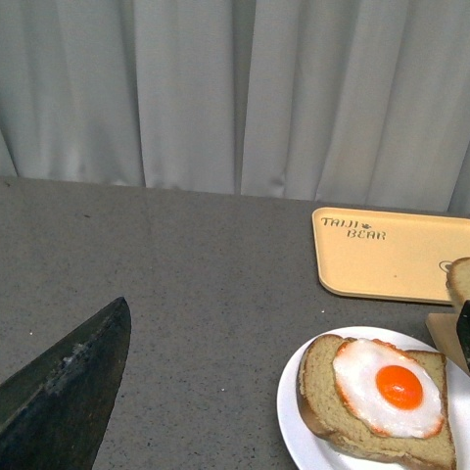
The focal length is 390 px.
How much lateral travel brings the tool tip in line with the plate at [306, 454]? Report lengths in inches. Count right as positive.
1.3
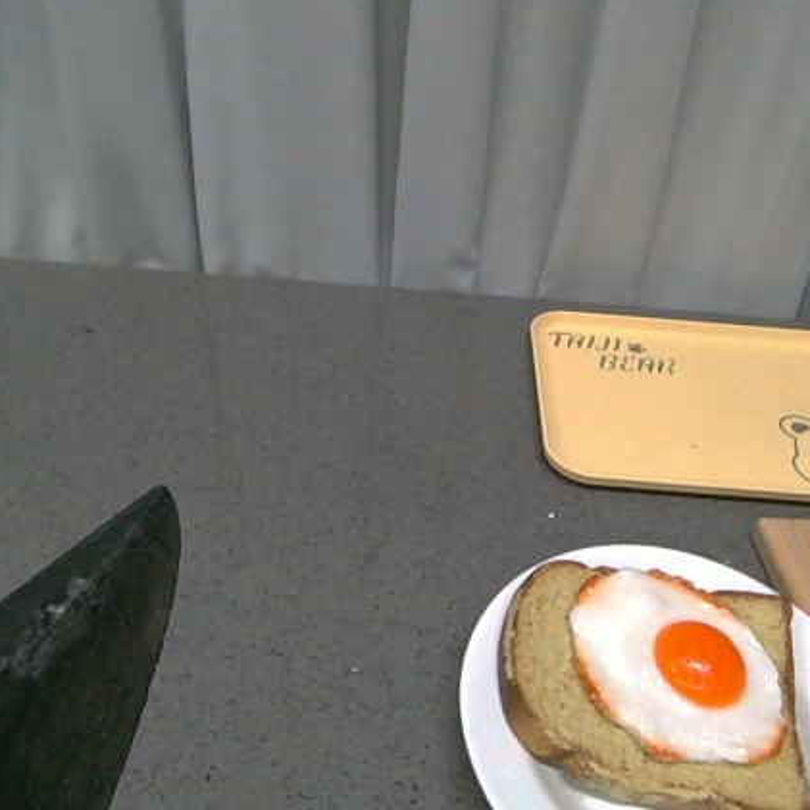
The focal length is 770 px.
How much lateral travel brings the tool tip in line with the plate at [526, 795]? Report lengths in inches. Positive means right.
1.3
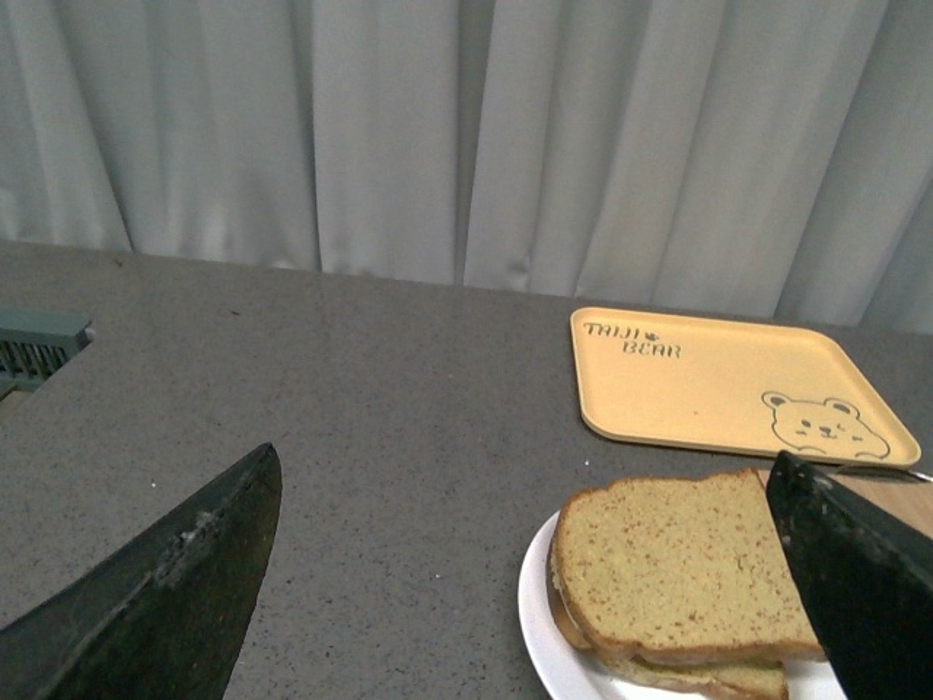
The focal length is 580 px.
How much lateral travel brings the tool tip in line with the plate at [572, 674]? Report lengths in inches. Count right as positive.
1.9
